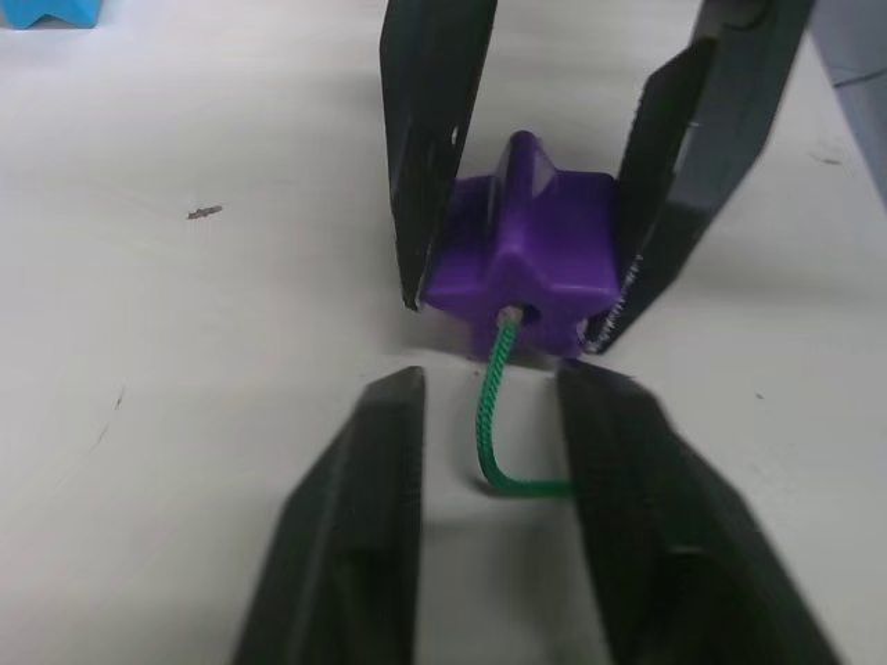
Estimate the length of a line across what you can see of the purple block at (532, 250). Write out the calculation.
Physical size: about 3.5 cm
Opposite edges: (478, 355), (574, 172)
Size in the image = sqrt((574 - 478)^2 + (355 - 172)^2) = 207 px
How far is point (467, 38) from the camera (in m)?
0.08
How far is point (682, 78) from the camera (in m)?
0.08
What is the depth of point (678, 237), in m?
0.08
